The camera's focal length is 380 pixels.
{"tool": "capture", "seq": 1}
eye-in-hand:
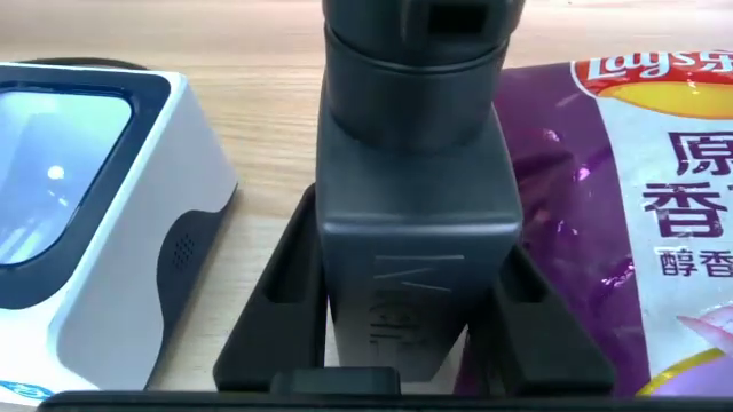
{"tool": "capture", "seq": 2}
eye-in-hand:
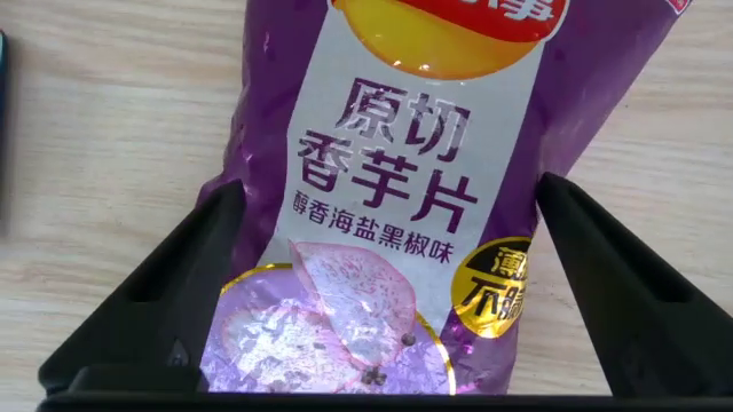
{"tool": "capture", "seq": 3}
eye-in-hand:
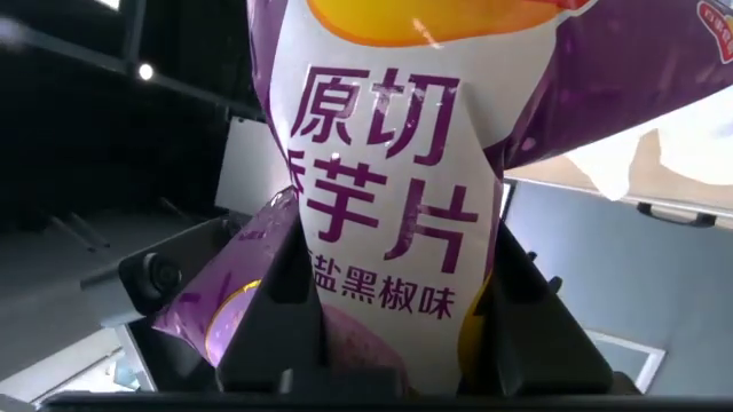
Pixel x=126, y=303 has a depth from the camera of 15.2 centimeters.
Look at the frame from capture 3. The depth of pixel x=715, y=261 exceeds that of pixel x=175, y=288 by 123.4 centimeters.
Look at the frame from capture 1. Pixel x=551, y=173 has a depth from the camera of 13.2 centimeters.
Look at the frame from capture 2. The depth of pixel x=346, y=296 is 11.6 centimeters.
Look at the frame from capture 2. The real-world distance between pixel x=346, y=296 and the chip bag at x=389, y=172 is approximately 4.1 centimeters.
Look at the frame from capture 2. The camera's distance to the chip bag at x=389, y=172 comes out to 11.0 centimeters.
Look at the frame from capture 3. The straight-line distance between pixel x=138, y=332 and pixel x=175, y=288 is 3.3 centimeters.
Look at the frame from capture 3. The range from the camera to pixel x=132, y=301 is 15.1 centimeters.
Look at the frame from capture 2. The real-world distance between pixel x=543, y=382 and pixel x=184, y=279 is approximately 18.6 centimeters.
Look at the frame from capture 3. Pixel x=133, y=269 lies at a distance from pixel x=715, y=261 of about 190.9 centimeters.
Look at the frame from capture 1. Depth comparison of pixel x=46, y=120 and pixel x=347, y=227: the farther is pixel x=46, y=120.
